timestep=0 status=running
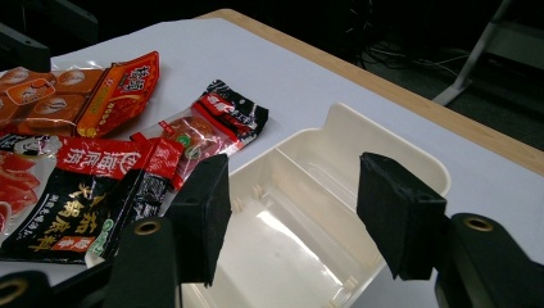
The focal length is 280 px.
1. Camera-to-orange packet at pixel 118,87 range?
41.6 centimetres
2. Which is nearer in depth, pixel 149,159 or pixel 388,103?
Pixel 149,159
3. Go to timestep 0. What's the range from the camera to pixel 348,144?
27.7 centimetres
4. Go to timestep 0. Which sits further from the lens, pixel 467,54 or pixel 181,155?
Pixel 467,54
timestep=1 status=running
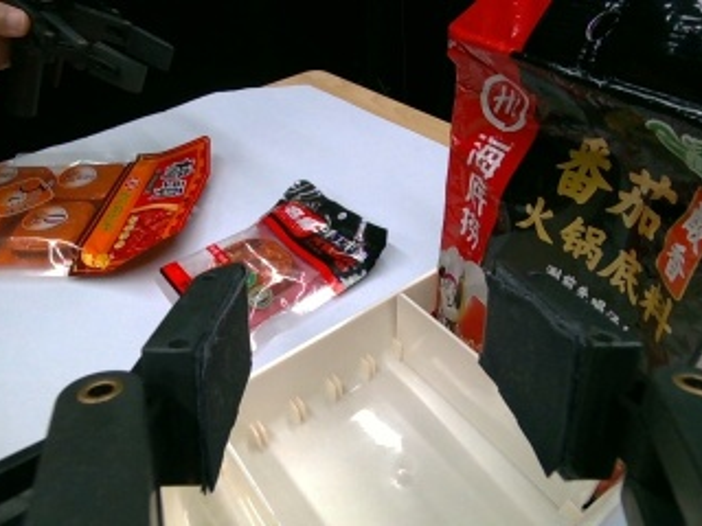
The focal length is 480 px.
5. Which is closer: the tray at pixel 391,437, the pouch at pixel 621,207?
The pouch
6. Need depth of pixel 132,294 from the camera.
35.5 centimetres
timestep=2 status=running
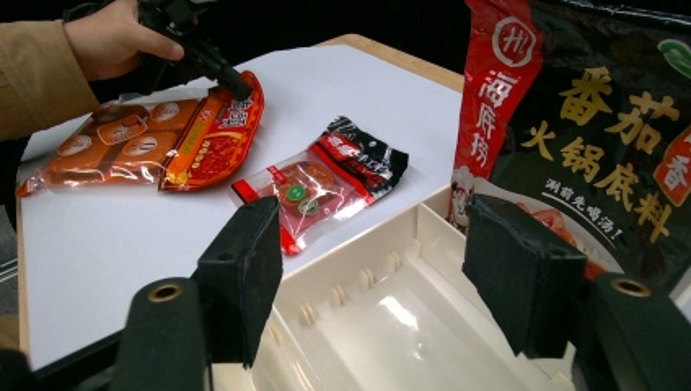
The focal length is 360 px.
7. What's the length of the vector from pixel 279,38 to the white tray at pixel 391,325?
132.5 centimetres
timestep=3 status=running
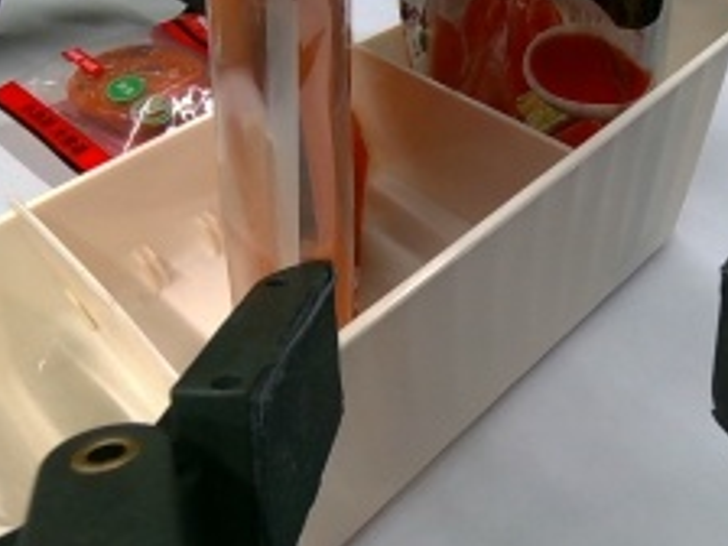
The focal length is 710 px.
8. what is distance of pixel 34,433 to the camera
23.5 centimetres
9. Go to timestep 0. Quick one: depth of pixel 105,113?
37.6 centimetres
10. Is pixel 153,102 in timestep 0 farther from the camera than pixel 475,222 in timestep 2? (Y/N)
Y
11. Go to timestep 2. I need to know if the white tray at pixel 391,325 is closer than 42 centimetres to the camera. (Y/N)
Y
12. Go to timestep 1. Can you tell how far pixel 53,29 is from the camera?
35.3 centimetres
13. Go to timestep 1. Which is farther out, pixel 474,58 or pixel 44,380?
Pixel 44,380
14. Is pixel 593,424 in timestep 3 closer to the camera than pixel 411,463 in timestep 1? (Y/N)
Y
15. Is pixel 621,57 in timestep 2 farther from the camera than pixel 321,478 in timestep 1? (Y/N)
N
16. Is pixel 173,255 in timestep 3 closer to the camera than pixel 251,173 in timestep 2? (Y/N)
Y
